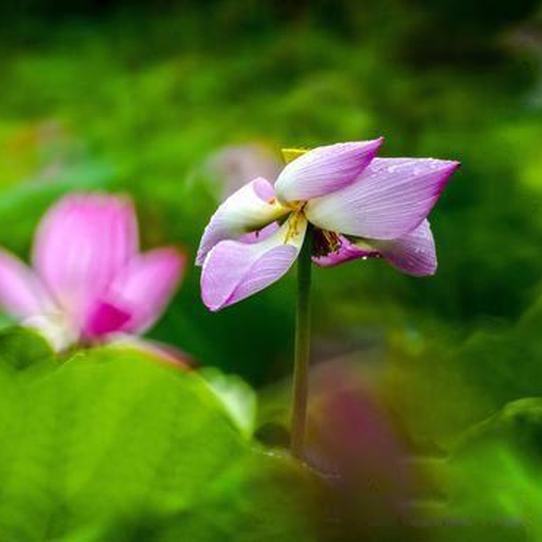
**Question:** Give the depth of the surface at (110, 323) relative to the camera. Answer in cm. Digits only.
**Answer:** 221.6

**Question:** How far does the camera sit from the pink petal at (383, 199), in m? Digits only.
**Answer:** 1.464

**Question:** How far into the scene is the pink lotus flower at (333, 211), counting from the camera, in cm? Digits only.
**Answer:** 147.5

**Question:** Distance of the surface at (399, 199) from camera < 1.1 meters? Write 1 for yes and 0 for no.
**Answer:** 0

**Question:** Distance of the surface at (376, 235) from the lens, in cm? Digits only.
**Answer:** 146.5

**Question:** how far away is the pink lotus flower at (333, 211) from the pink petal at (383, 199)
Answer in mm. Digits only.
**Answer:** 36

